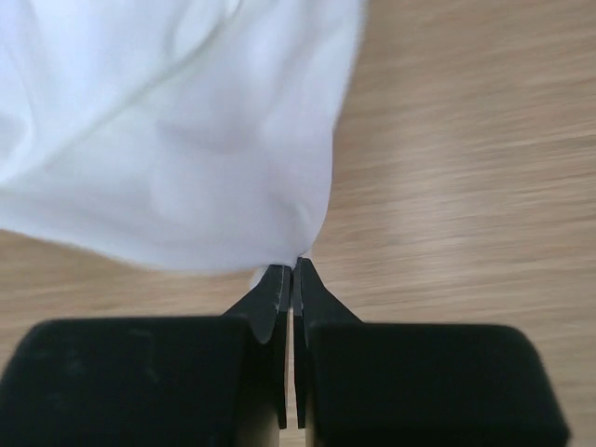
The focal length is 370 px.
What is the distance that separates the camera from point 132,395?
3.0 cm

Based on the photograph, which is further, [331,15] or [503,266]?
[503,266]

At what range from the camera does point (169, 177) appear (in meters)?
0.222

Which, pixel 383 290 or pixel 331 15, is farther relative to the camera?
pixel 383 290

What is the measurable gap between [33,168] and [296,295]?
21.2 cm

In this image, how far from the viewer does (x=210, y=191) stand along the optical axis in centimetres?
22.3

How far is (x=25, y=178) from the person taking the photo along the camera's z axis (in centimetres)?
22.6

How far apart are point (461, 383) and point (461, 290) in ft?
0.752

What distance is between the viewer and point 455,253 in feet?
0.765

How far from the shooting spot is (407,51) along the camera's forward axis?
20.7 centimetres

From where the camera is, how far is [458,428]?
29 millimetres

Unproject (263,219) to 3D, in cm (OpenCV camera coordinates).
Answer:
(-2.3, -0.2, 22.7)

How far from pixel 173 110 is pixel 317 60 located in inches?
3.48

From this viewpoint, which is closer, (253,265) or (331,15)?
(331,15)

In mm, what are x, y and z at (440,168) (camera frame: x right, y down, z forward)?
(85, -33, 221)

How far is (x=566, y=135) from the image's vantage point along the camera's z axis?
21.3cm

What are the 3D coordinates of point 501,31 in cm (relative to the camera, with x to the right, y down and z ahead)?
(11.3, -10.8, 20.2)

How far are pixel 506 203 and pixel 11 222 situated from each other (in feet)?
1.044

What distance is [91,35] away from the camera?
7.77 inches

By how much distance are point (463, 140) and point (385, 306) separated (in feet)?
0.382

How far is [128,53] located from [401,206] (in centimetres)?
18.1
